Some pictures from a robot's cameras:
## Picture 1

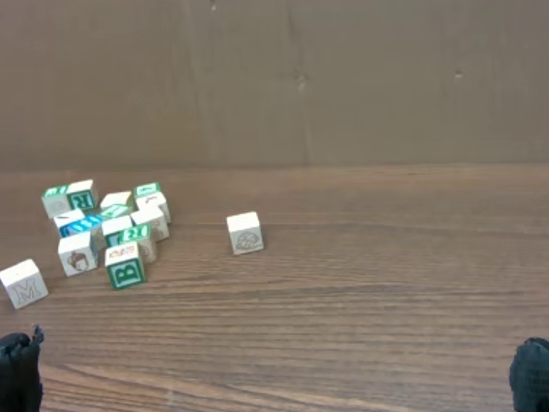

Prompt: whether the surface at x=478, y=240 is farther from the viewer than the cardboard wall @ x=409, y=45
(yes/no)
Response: No

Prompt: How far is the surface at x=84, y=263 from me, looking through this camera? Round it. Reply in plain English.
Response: The surface at x=84, y=263 sits about 48 cm away.

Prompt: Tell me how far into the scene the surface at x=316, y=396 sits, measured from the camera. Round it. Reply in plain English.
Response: About 31 cm.

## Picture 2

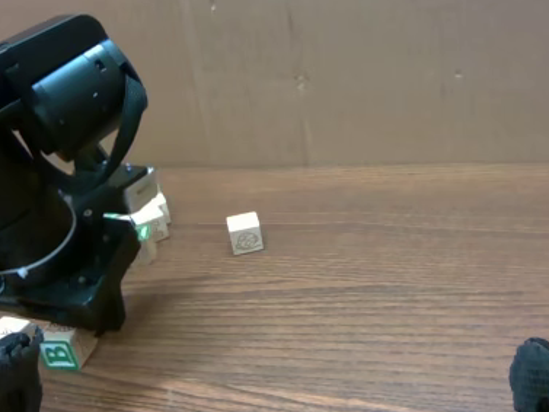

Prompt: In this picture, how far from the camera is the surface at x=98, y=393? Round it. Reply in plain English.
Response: Roughly 34 cm from the viewpoint.

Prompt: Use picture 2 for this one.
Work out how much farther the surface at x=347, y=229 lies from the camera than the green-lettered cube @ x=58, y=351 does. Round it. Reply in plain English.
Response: Around 13 cm, I think.

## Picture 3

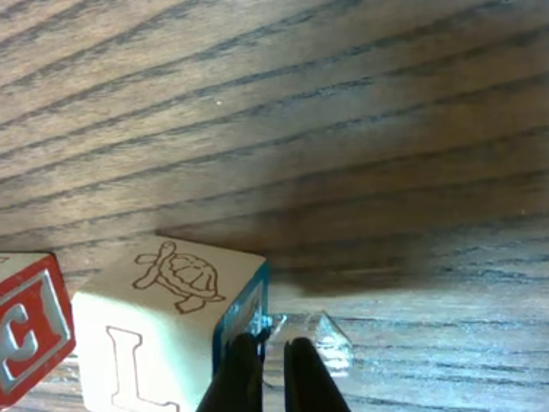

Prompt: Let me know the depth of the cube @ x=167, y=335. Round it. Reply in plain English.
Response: Its depth is about 9 cm.

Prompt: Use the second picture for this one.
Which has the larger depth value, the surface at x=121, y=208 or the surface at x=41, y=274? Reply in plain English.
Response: That would be the surface at x=121, y=208.

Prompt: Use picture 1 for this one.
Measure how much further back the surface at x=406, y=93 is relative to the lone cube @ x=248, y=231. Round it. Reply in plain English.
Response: Just about 10 cm.

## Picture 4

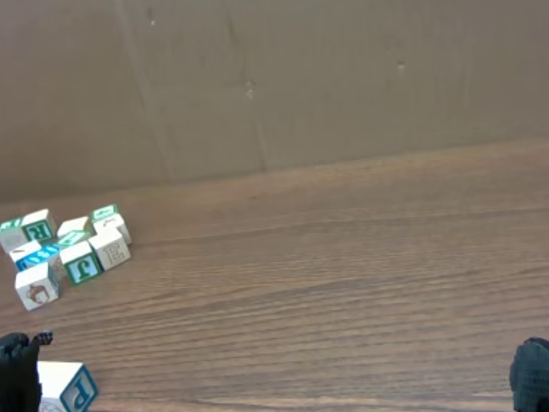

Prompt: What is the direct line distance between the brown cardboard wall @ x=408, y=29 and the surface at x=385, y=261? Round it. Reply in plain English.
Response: I get 28 cm.

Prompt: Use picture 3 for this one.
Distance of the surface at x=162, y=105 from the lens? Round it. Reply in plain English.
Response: It's about 11 cm away.

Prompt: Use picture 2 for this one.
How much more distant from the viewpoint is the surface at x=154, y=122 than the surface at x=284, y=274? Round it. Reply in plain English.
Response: Just about 26 cm.

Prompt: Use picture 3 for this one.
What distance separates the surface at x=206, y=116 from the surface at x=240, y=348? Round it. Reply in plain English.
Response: About 5 cm.

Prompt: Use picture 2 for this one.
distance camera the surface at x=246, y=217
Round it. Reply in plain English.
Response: Looks like 48 cm.

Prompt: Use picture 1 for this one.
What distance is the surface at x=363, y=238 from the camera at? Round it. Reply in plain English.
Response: 47 cm.

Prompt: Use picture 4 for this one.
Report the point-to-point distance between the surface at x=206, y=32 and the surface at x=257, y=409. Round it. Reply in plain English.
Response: approx 44 cm

